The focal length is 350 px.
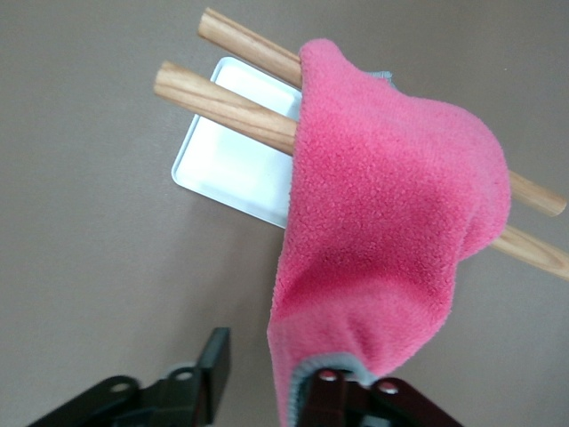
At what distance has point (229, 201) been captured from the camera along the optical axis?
0.268 m

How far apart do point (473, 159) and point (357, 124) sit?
5.0 centimetres

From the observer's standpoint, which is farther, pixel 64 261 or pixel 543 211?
pixel 64 261

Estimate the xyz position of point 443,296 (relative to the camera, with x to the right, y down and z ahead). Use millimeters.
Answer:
(64, 32, 141)

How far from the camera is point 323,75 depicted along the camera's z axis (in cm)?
15.2

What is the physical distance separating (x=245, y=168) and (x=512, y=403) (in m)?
0.340

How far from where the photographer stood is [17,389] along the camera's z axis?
0.246 m

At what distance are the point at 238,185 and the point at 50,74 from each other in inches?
6.12

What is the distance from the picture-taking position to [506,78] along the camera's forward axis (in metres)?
0.321

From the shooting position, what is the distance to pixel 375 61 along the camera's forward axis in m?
0.295

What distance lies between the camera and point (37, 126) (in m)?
0.245

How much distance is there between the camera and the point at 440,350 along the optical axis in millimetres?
316

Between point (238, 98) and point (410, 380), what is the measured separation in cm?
29.0

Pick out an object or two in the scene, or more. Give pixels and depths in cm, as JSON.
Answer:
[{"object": "towel", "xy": [382, 231], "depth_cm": 14.0}, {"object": "rack", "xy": [223, 99], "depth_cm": 13.9}]

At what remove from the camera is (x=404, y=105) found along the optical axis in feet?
0.506

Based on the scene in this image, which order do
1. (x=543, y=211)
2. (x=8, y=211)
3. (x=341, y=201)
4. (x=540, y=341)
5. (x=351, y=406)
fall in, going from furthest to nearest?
1. (x=540, y=341)
2. (x=8, y=211)
3. (x=543, y=211)
4. (x=341, y=201)
5. (x=351, y=406)

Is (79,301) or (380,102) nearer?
(380,102)

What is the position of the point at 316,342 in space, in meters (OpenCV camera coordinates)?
(0.011, 0.047, 0.129)
